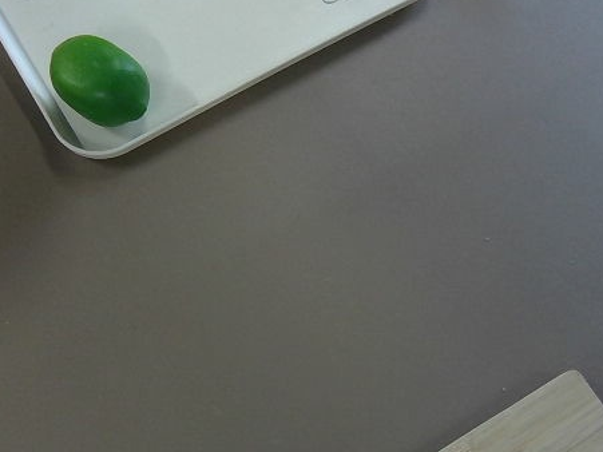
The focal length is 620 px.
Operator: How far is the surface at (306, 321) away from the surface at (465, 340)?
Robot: 0.095 m.
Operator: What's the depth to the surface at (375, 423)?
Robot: 0.349 m.
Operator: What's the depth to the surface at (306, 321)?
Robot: 0.372 m.
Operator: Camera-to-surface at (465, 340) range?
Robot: 0.370 m.
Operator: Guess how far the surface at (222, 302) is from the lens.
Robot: 0.376 m.
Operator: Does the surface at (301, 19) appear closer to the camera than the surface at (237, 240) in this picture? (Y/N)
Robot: N.
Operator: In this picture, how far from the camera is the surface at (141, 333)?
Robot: 0.367 m.
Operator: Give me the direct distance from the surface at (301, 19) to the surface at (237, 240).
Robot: 0.177 m.
